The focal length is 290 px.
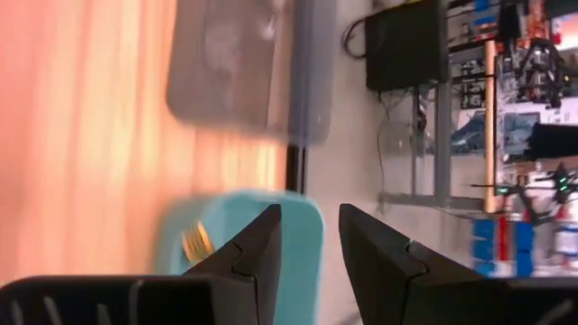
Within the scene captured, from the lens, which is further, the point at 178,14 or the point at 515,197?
the point at 515,197

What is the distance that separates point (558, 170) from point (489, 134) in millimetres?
751

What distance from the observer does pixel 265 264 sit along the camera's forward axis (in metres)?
0.068

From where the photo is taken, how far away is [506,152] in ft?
7.468

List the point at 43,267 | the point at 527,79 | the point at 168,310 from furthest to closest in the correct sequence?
1. the point at 527,79
2. the point at 43,267
3. the point at 168,310

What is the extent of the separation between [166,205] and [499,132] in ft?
8.496

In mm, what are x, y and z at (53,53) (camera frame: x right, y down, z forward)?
(-154, -73, 191)

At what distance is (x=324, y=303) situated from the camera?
196.4 cm

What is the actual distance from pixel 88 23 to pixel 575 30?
3293mm

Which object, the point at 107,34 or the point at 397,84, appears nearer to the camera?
the point at 107,34

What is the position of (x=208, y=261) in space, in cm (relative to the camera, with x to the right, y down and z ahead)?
(-1.7, 2.1, 6.4)

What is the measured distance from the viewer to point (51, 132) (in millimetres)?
190

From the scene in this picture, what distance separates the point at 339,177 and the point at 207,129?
185.4cm

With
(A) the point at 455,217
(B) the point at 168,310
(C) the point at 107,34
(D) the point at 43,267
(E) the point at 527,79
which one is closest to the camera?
(B) the point at 168,310

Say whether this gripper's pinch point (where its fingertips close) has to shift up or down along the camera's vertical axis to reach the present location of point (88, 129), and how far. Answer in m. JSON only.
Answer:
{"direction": "up", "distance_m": 0.043}

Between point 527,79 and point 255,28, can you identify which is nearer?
point 255,28

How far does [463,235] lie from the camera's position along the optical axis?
14.080 ft

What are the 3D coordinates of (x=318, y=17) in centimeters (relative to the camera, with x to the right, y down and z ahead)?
(3.8, -17.7, 35.1)

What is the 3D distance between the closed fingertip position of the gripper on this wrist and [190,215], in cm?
15.9

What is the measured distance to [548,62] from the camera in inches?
93.29

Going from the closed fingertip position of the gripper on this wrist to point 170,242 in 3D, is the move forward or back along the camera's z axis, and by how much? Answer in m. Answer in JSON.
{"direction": "forward", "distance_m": 0.108}

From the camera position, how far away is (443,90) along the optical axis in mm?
2240

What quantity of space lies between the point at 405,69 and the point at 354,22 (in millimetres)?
525

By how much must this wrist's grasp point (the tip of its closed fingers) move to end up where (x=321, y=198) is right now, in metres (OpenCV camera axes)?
(0.221, 0.205, 1.813)

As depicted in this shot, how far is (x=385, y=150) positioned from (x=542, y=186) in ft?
4.227

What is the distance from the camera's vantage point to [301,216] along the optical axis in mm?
286

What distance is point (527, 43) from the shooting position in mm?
2291
